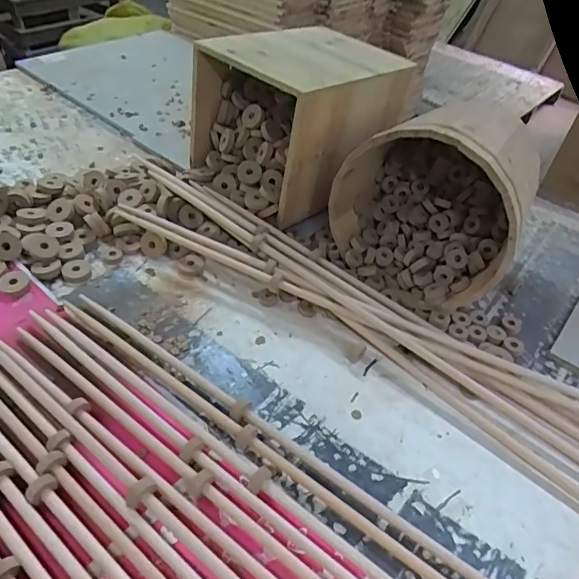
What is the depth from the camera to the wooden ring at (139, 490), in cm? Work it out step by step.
Edges: (127, 505), (152, 479)
Actual size across the view ≈ 3.1 cm
Apparent size = sqrt((152 - 127)^2 + (505 - 479)^2) = 36 px
Focal length ≈ 490 px
Depth = focal length * actual size / apparent size = 490 * 3.1 / 36 = 42.2 cm
